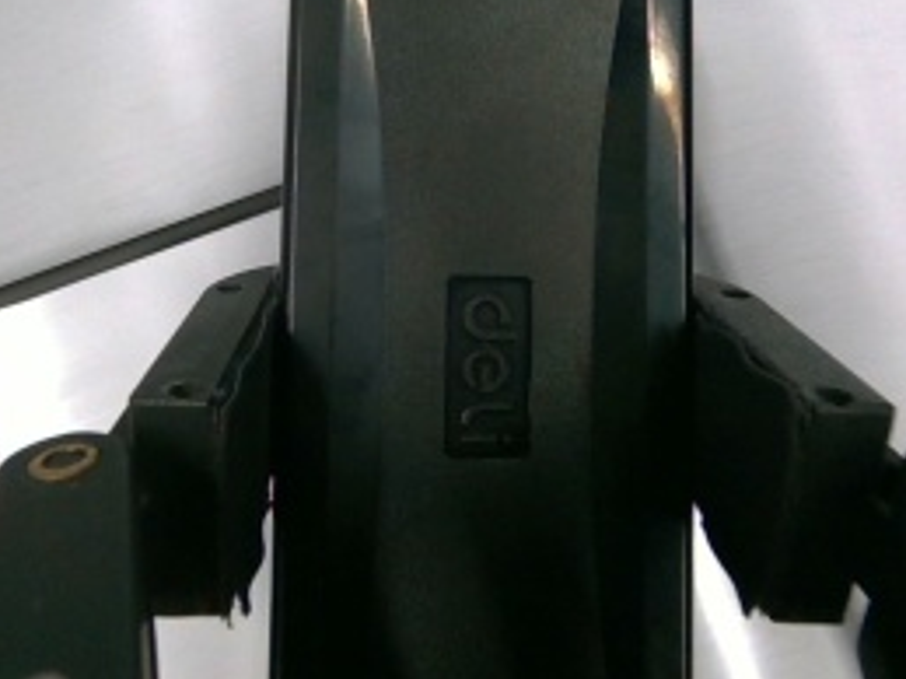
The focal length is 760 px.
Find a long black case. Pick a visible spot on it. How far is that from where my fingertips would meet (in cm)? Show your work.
Where the fingertips would meet: pixel (453, 324), depth: about 11.2 cm
Long black case: pixel (484, 432), depth: about 7.6 cm
Ahead = object depth - fingertip depth = 7.6 - 11.2 = -3.6 cm
Right of the fingertips: about 0.0 cm
Down from the fingertips: about 0.8 cm
Distance = sqrt(ahead^2 + right^2 + down^2) = sqrt((-3.6)^2 + 0.0^2 + 0.8^2) = 3.7 cm
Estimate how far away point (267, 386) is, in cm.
7.5
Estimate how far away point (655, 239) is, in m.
0.08
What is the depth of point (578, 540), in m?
0.07
